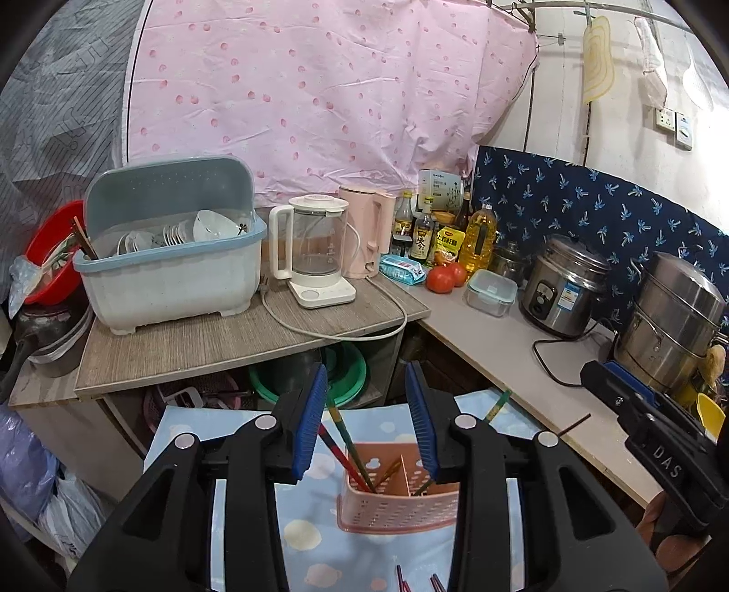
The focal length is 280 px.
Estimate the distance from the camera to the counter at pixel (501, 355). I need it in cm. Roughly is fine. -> 60 cm, roughly.
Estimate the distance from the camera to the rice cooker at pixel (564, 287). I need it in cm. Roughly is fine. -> 63 cm, roughly.
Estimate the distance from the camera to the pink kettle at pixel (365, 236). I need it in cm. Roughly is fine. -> 72 cm, roughly.
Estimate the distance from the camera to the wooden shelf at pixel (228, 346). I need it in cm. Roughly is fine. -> 47 cm, roughly.
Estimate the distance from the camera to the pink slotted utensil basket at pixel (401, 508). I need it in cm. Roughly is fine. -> 22 cm, roughly.
